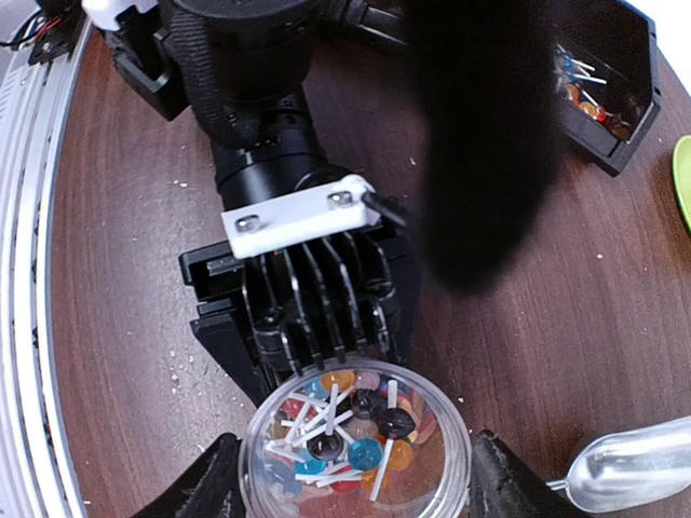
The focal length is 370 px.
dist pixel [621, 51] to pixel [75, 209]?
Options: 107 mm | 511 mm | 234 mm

511 mm

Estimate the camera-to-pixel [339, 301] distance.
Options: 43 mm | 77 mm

77 mm

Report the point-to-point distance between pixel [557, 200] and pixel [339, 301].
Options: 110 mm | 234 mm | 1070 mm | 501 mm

234 mm

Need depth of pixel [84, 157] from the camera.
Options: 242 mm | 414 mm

242 mm

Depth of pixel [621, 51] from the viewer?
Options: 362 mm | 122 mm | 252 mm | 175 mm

252 mm

